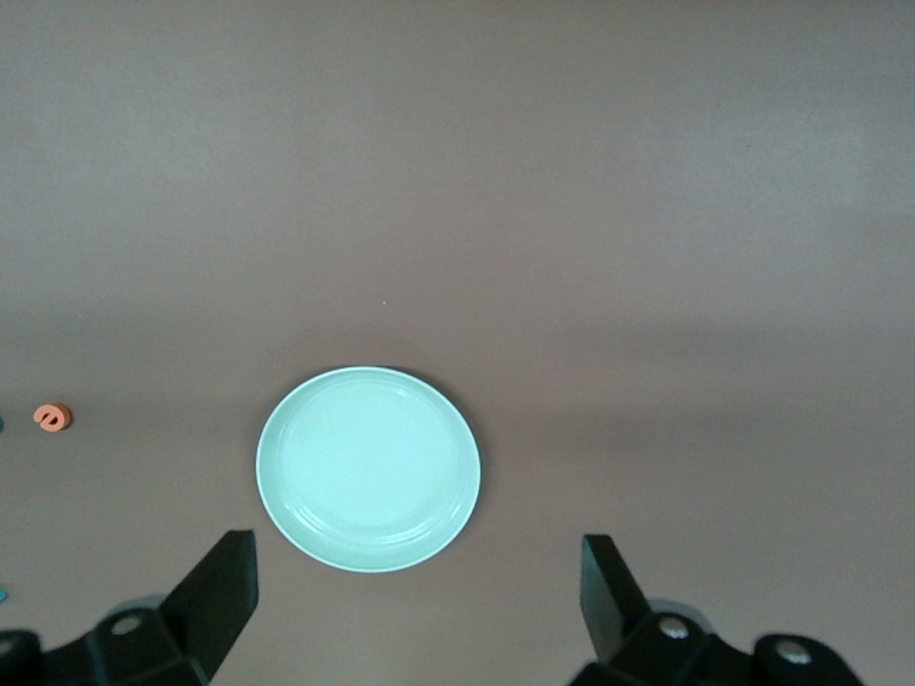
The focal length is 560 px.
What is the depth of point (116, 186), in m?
0.45
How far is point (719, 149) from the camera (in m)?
0.45
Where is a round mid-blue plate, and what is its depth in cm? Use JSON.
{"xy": [366, 453], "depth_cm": 50.6}
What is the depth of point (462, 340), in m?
0.49
